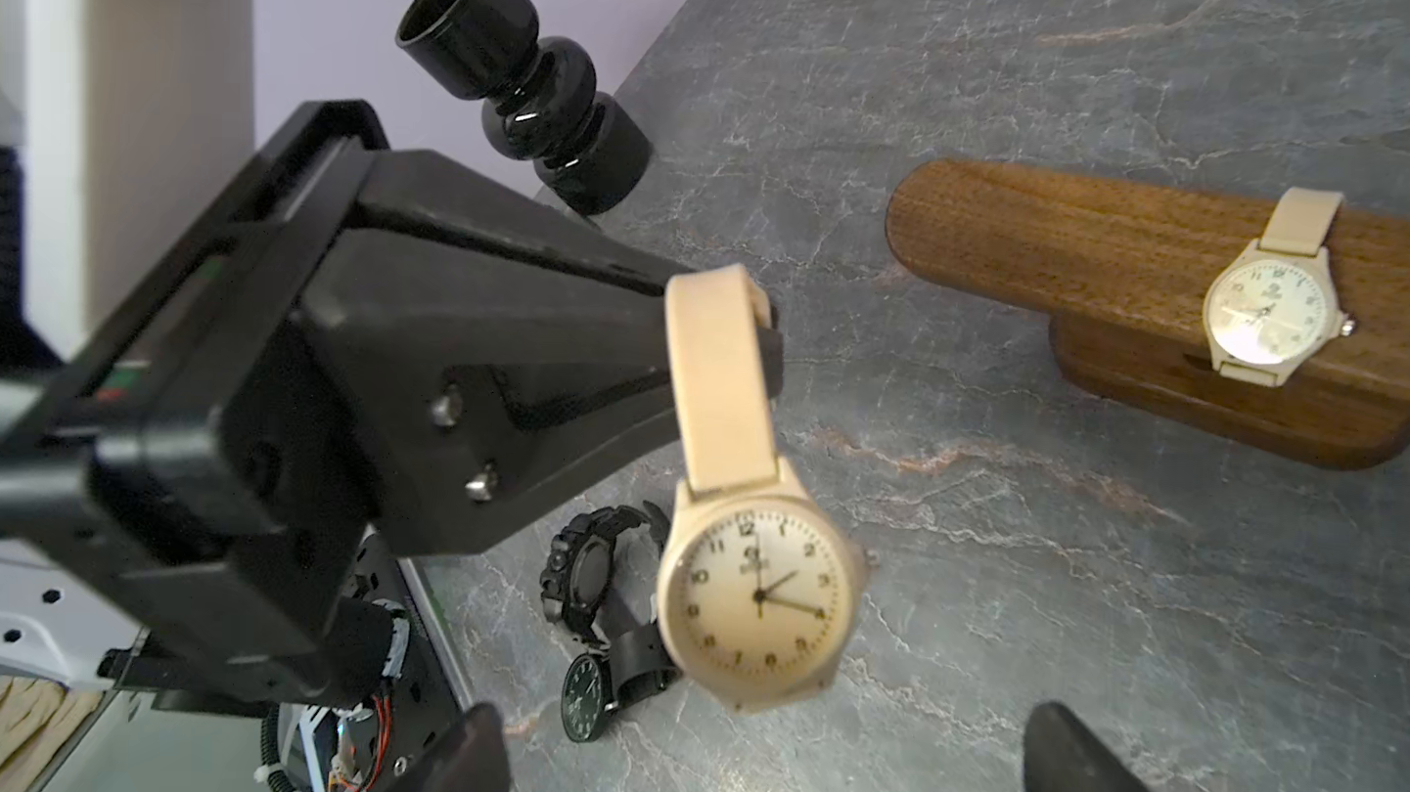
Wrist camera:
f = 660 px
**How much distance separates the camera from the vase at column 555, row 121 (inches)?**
19.7 in.

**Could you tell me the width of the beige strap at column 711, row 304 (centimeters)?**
1.5 cm.

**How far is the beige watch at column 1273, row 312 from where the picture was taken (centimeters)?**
19.3 cm.

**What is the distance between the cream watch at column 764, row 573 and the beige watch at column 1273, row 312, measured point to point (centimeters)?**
18.2 cm.

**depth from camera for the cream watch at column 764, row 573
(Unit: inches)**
3.9 in.

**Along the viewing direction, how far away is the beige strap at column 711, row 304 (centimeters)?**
10.8 cm.

